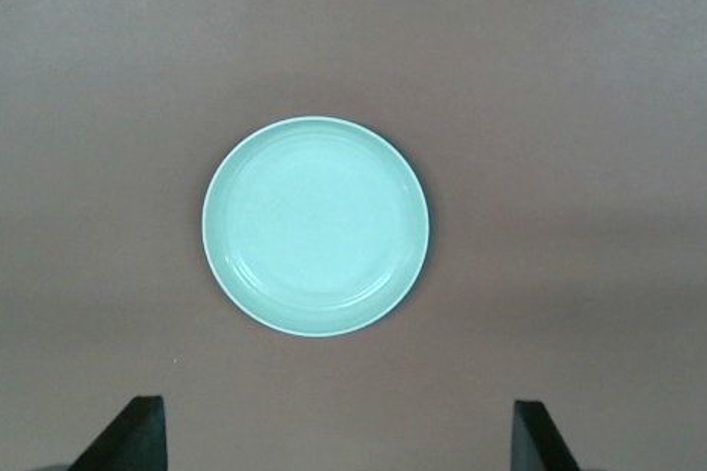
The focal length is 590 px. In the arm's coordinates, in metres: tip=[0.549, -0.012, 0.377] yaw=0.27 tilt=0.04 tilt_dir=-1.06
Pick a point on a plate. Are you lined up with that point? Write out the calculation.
Plate: at (316, 220)
Going straight down, the gripper lands at: (363, 201)
Offset right in the image ~ -0.043 m
Offset up in the image ~ -0.017 m
Image right, in the arm's axes = (cos(yaw), sin(yaw)) = (cos(0.27), sin(0.27)) = (0.964, 0.267)
Image up, in the arm's axes = (-sin(yaw), cos(yaw)) = (-0.267, 0.964)
Move = offset right * image right + offset up * image up = -0.043 * (0.964, 0.267) + (-0.017) * (-0.267, 0.964) = (-0.037, -0.028) m
New position = tip + move = (0.549, -0.012) + (-0.037, -0.028) = (0.512, -0.040) m
Distance to move = sqrt((-0.037)**2 + (-0.028)**2) = 0.046 m
Lined up (within 0.02 m)? 0.046 >= 0.02, so no
